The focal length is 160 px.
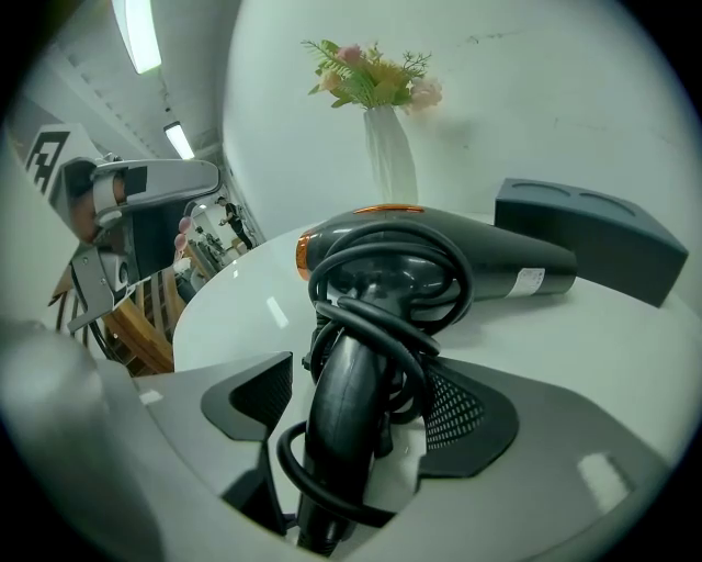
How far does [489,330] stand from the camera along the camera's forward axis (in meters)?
0.098

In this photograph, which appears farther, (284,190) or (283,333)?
(284,190)

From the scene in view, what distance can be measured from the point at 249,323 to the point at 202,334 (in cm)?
14.0

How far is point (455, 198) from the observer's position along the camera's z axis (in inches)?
11.41

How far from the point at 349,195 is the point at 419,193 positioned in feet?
0.908

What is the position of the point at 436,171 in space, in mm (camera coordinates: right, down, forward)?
(173, -217, 288)

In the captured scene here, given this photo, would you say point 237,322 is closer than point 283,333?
No

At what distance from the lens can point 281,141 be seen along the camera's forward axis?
25.73 inches

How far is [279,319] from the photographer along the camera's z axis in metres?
0.217

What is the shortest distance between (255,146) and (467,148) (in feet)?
4.551

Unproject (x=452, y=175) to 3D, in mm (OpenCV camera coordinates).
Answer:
(197, -201, 267)

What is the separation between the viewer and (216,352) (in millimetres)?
199

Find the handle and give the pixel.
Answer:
[346, 418]

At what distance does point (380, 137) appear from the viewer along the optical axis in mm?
202

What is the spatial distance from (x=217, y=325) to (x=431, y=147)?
543 mm

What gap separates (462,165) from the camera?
0.241m

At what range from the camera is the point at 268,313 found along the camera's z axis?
23.9 cm

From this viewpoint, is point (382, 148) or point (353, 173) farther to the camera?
point (353, 173)
